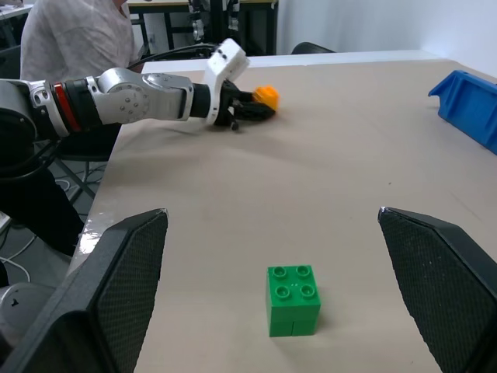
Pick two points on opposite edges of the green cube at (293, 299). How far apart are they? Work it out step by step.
Physical size ~ 4.6 cm
Endpoints: (292, 266), (295, 336)
Size in pixels = sqrt((295 - 292)**2 + (336 - 266)**2) = 70 px
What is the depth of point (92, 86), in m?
0.352
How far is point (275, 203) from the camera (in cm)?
31.9
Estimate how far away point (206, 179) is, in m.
0.354
